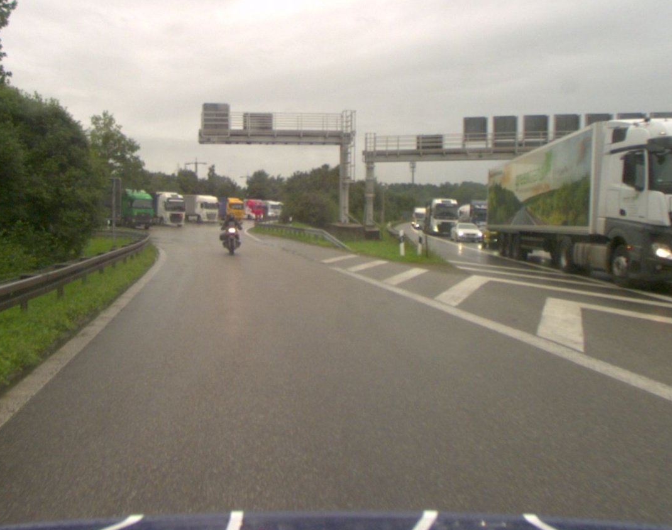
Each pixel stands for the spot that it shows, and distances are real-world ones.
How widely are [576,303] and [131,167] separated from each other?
4640 centimetres

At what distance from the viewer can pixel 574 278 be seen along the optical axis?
15.6 meters

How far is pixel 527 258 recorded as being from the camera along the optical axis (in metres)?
22.3

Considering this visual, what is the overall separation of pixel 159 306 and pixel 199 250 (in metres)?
15.8

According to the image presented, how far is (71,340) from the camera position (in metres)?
7.64

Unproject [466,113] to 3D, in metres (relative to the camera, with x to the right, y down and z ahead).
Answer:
(8.50, -10.41, 40.79)

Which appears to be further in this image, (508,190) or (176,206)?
(176,206)

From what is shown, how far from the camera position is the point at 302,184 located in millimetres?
55253

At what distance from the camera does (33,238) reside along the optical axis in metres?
19.0

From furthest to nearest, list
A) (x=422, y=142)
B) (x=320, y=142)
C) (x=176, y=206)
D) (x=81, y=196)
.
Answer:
(x=176, y=206) → (x=422, y=142) → (x=320, y=142) → (x=81, y=196)

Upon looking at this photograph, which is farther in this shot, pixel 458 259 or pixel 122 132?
pixel 122 132

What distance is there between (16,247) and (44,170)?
395 centimetres

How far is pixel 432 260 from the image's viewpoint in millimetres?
19360

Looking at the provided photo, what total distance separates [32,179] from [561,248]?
59.6 ft

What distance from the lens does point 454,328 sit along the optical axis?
819 centimetres

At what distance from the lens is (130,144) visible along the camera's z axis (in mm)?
51536

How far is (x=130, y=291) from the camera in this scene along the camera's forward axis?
12.8 metres

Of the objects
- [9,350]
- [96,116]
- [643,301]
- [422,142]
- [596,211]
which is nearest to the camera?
[9,350]

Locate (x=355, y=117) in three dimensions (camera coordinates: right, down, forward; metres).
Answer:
(0.86, -8.40, 32.69)

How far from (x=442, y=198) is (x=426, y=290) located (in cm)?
5087

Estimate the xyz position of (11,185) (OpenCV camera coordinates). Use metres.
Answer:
(-11.61, -2.80, 18.58)

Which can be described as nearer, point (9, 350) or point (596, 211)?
point (9, 350)

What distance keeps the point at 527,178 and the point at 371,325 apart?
15.7m
